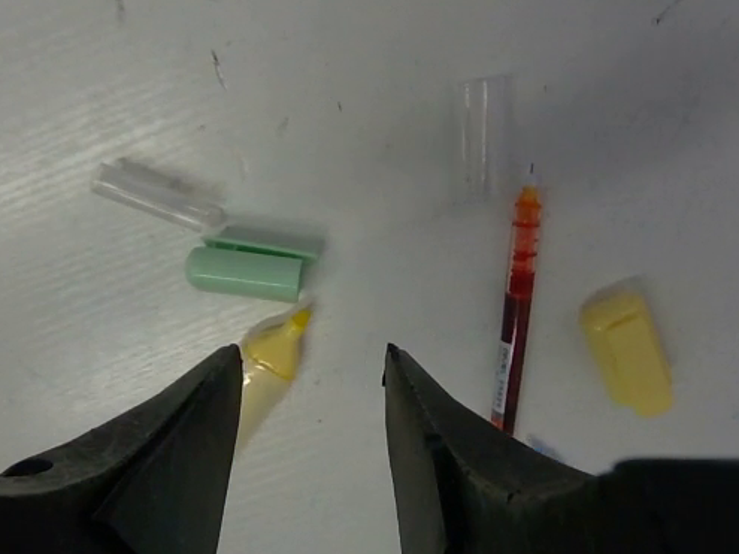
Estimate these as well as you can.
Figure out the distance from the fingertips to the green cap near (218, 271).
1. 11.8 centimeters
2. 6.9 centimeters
2.
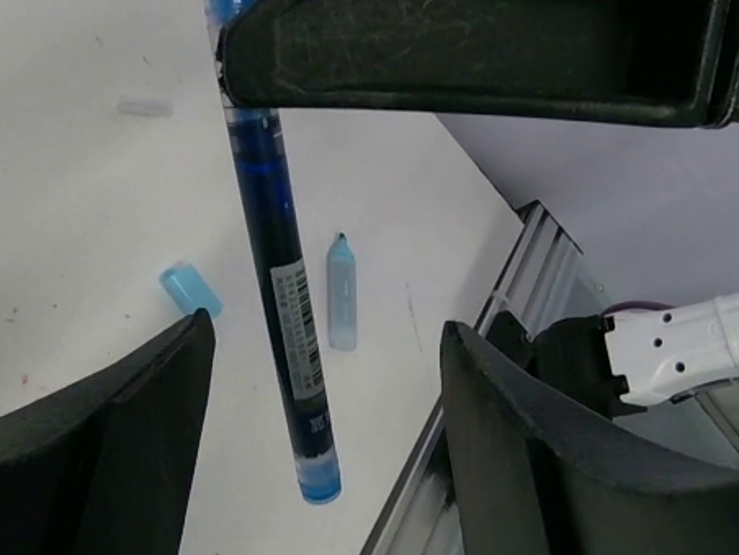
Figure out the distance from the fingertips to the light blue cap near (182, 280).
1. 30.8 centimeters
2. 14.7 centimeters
1.
